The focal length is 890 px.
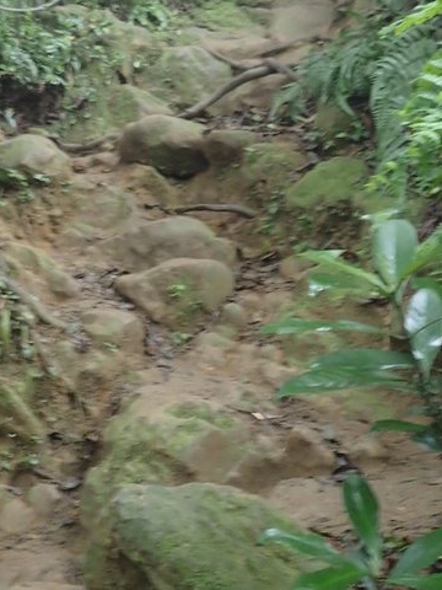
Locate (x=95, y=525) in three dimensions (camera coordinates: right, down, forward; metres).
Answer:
(-0.45, 0.80, 3.22)

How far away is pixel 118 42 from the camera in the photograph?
262 inches

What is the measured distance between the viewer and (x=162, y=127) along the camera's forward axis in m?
5.69

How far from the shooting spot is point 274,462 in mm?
3508

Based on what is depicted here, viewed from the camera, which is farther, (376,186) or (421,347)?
(376,186)

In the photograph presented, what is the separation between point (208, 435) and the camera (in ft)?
11.5

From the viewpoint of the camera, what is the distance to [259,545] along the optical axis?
2677 mm

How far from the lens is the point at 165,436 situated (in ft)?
11.4

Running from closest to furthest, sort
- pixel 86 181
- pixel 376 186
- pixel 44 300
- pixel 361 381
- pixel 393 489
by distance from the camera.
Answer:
pixel 361 381 → pixel 393 489 → pixel 376 186 → pixel 44 300 → pixel 86 181

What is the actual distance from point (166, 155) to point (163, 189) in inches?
9.5

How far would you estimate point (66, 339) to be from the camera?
429 centimetres

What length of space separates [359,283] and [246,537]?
2.86ft

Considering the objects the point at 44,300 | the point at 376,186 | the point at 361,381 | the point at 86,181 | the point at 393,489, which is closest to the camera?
the point at 361,381

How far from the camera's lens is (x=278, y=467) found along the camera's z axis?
138 inches

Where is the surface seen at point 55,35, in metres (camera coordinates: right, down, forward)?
(-1.20, -1.89, 6.25)

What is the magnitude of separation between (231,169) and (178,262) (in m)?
1.06

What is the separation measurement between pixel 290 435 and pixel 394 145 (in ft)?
5.06

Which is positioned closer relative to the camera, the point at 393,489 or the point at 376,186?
the point at 393,489

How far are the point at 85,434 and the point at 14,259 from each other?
1.13 metres

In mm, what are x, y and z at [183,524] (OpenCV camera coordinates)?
(-112, 670, 2708)

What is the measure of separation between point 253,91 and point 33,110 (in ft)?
5.18

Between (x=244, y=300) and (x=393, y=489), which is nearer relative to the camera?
(x=393, y=489)

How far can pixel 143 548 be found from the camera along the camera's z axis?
268 cm
